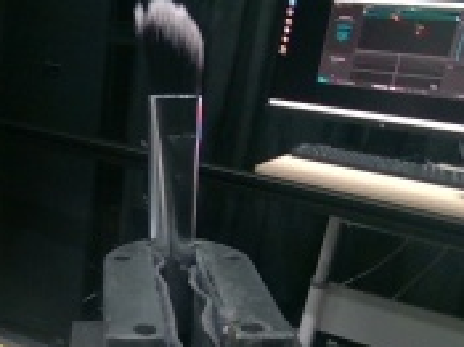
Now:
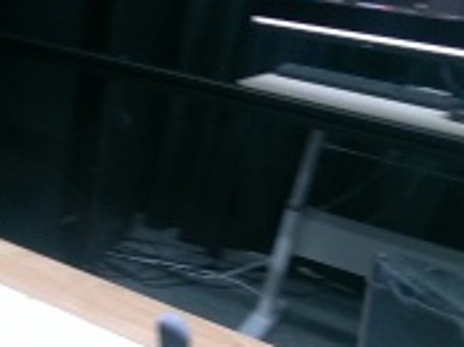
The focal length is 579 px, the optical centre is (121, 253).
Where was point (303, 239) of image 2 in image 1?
[326, 315]
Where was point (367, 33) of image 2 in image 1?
[382, 113]
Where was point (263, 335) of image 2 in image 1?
out of view
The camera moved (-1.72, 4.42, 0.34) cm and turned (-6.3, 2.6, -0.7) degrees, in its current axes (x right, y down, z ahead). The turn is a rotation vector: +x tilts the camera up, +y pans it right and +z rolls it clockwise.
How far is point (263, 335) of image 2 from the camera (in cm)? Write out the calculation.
Same point in image 1: out of view, so can't triangulate
Estimated depth: about 172.5 cm
